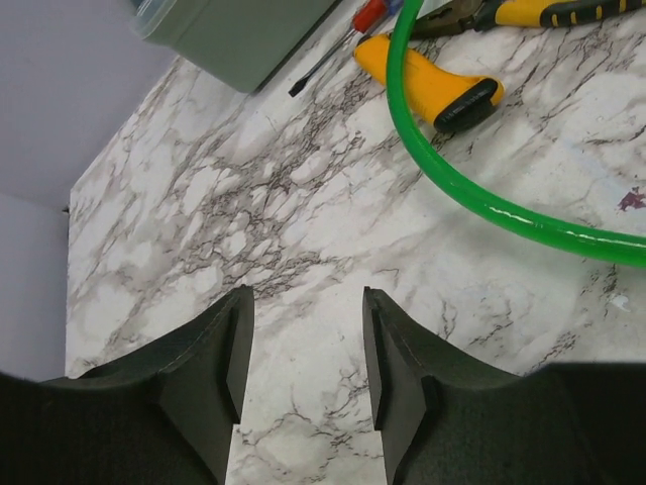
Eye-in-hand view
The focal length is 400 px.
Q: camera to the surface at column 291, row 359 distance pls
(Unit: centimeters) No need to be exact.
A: 27 cm.
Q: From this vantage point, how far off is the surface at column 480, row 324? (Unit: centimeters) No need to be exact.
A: 20 cm.
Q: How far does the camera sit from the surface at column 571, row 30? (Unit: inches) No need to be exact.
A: 9 in.
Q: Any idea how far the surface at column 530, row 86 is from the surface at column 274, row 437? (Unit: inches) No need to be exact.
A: 10 in.
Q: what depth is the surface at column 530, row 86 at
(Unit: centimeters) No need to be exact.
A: 22 cm.
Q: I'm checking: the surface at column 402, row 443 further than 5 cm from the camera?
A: Yes.
